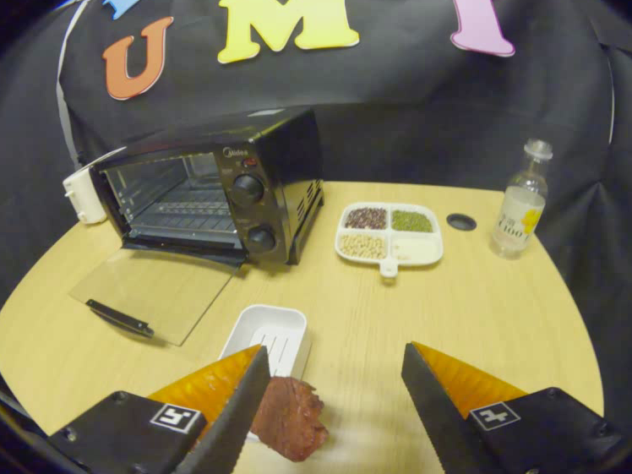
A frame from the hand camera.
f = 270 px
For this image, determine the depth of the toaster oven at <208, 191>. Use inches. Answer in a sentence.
Along the camera's viewing axis, the toaster oven at <208, 191> is 19.4 in out.

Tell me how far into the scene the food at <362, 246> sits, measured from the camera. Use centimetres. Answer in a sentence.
Seen from the camera, the food at <362, 246> lies at a depth of 38.9 cm.

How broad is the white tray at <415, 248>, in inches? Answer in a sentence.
Side to side, the width of the white tray at <415, 248> is about 6.3 in.

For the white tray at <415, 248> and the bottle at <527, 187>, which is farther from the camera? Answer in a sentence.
Of the white tray at <415, 248> and the bottle at <527, 187>, the one farther from the camera is the white tray.

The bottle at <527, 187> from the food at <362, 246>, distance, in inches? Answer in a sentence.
Measured in 3D, the distance from the bottle at <527, 187> to the food at <362, 246> is 10.0 in.

